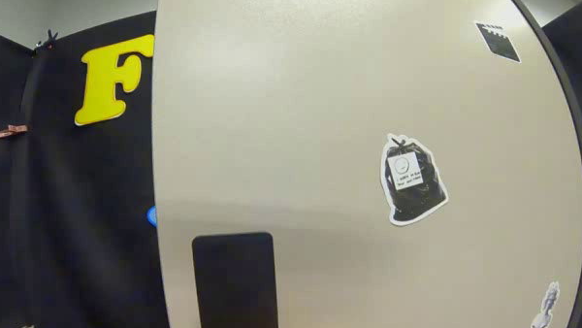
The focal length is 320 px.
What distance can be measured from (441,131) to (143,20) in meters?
0.955

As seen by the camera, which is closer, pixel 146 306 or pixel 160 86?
pixel 160 86

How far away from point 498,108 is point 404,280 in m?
0.142

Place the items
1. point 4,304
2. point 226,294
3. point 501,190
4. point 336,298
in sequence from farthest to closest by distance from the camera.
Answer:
point 4,304
point 501,190
point 336,298
point 226,294

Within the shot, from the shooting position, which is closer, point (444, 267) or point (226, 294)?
point (226, 294)

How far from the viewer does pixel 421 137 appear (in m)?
0.166

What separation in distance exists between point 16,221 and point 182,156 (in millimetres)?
864

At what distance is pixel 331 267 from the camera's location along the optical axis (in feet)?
0.480

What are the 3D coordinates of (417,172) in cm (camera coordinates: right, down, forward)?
(7.0, 0.3, 16.2)

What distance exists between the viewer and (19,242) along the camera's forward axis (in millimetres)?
599

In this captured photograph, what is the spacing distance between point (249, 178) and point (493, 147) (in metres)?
0.153

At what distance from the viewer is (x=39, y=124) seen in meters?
0.698

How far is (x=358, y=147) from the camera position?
160 mm

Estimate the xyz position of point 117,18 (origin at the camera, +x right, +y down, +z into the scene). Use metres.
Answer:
(-0.569, -0.618, 0.873)

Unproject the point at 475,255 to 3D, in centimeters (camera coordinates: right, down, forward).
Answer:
(11.4, 5.5, 15.7)

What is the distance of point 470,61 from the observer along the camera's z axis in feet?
0.588

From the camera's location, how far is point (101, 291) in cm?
66.1

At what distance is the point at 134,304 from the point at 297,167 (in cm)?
80.2

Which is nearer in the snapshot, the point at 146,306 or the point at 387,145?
the point at 387,145

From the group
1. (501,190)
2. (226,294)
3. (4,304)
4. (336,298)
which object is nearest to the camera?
(226,294)

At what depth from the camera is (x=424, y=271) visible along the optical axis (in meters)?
0.152

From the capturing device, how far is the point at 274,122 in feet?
0.513

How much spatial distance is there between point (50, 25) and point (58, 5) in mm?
122
